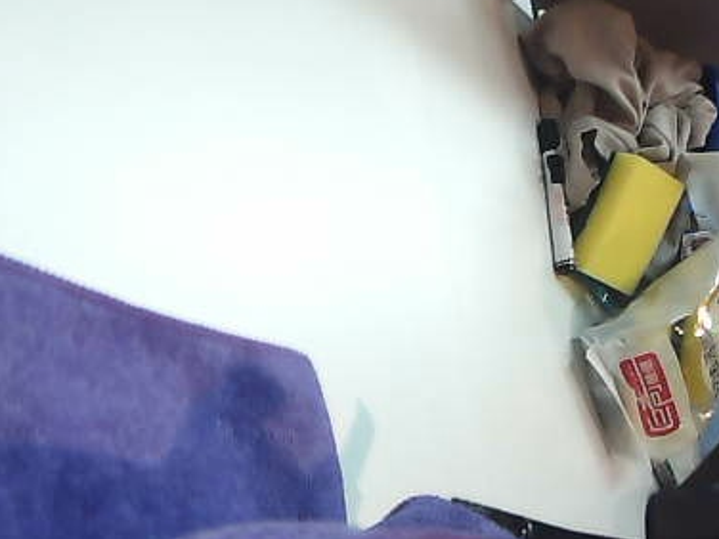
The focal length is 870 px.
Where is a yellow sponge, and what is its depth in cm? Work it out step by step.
Location: (639, 197)
Edges: (599, 279), (653, 165)
Size in pixels = √((653 − 599)² + (279 − 165)²) = 126 px
True size ≈ 10.0 cm
Depth = focal length × true size ÷ size in pixels = 870 × 10.0 ÷ 126 = 69.0 cm
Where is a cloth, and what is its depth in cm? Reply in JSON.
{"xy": [616, 94], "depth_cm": 72.3}
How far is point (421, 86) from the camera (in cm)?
56.9
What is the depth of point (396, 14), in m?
0.562
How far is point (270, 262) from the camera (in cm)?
38.4
